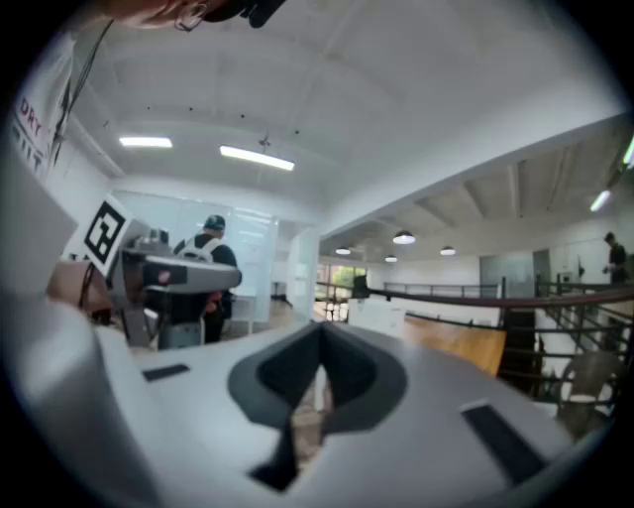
Question: I want the one farther from the camera, the basket at <381, 315> or the spot at <310, 223>. Tell me briefly.
Answer: That's the spot at <310, 223>.

Question: Is the spot at <257, 205> at less than 1 meter from the camera?
Answer: No

Question: In this image, which is closer: the spot at <379, 326> or the spot at <369, 176>? Tell me briefly.
Answer: The spot at <379, 326> is nearer the lens.

Question: Which of the spot at <263, 220> and the spot at <367, 132> is at the front, depth-wise? Tell me briefly.
Answer: The spot at <367, 132> is nearer.

Question: Could you tell me how far apart the spot at <263, 220> and the basket at <381, 315> really are? Tell me briefly.
Answer: It comes to 3.12 meters.

Question: How far do you reckon the spot at <308, 126> is from the spot at <379, 326>? Tell me briefly.
Answer: It's about 3.24 meters.

Question: please estimate depth for the spot at <308, 126>
Tell me briefly.
Answer: Looks like 2.33 meters.

